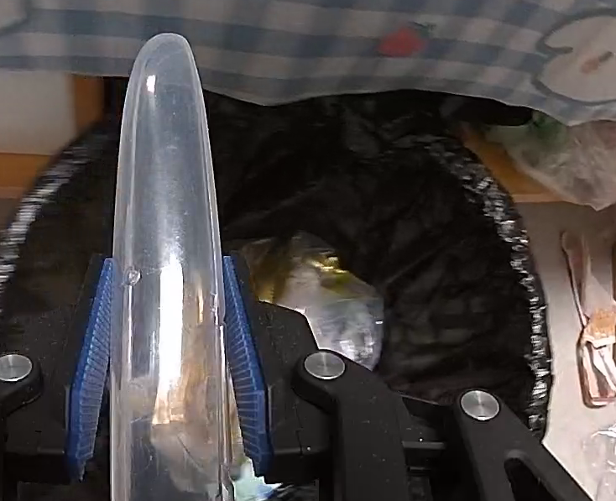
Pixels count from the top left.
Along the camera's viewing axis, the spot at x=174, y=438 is 89 mm out.
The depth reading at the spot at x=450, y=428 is 77 mm.
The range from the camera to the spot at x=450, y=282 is 310 mm.
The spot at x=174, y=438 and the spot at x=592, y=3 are 229 mm apart.
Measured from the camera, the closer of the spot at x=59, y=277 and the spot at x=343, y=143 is the spot at x=59, y=277.
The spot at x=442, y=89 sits 244 mm from the camera.
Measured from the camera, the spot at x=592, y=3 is 188 mm away.
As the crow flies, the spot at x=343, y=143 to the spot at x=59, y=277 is 161 mm.
